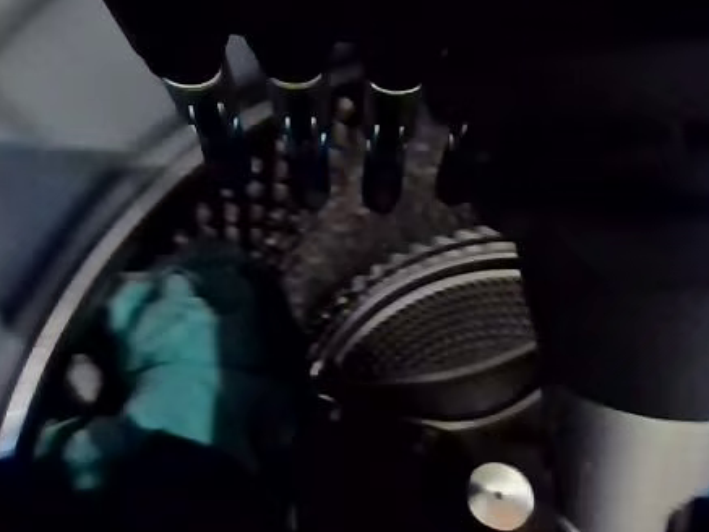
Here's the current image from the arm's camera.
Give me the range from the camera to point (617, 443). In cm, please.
The camera is 9 cm from point (617, 443).
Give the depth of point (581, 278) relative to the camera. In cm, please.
I'd estimate 6 cm.
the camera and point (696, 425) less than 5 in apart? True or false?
true
